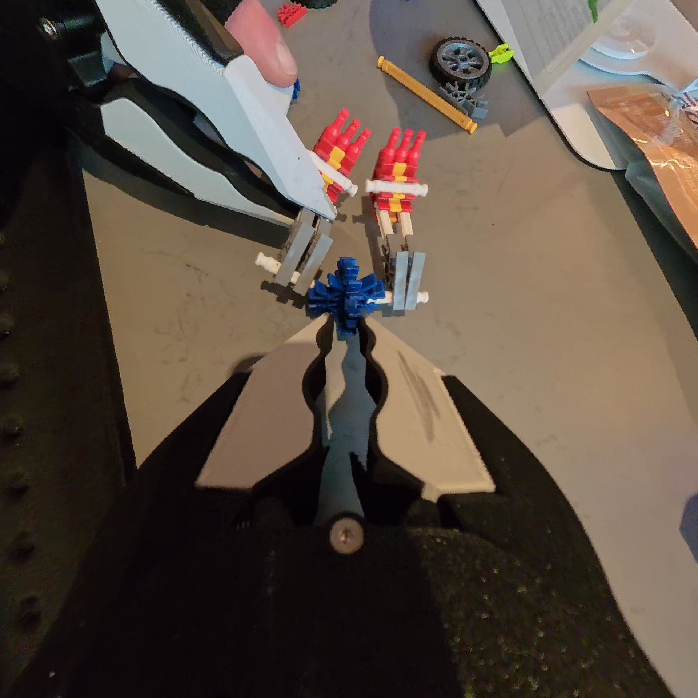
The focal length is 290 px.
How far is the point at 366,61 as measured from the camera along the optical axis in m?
0.215

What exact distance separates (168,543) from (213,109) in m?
0.138

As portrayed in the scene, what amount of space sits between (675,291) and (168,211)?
31.2 centimetres

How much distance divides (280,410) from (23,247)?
157 millimetres

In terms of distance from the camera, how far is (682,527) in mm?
145

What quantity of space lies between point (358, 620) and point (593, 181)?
0.902ft

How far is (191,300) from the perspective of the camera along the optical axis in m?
0.160

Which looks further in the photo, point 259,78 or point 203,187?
point 203,187

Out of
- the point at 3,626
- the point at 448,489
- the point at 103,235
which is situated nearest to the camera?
the point at 448,489

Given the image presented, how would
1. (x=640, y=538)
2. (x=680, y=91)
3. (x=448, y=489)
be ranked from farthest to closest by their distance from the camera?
(x=680, y=91) → (x=640, y=538) → (x=448, y=489)

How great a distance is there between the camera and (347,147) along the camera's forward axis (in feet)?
0.472

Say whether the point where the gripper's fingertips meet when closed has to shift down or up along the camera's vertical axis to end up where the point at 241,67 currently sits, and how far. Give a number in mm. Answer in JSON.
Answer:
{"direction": "up", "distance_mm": 84}

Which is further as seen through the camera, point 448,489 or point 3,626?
point 3,626

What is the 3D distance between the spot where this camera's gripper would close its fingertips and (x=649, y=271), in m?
0.194

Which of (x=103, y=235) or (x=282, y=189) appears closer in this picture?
(x=282, y=189)

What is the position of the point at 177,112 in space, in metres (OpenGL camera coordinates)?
(-0.075, 0.103, -0.127)

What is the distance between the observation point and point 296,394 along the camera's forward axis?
87 mm

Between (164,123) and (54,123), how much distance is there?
0.339 feet

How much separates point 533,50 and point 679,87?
0.146 metres

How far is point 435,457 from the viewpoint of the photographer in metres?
0.069

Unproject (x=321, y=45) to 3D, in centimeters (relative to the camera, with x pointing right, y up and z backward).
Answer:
(-2.0, 22.4, -21.6)

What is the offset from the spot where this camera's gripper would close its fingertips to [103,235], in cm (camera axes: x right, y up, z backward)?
(-13.9, 4.9, -1.3)

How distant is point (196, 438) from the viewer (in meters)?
0.073

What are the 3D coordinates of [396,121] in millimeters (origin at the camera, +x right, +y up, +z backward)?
(33, 157, -203)

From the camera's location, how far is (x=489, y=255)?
180 millimetres

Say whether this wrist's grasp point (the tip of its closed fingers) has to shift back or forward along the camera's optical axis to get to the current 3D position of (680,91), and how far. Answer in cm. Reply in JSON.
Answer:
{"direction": "forward", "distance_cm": 6.3}

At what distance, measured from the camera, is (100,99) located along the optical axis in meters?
0.124
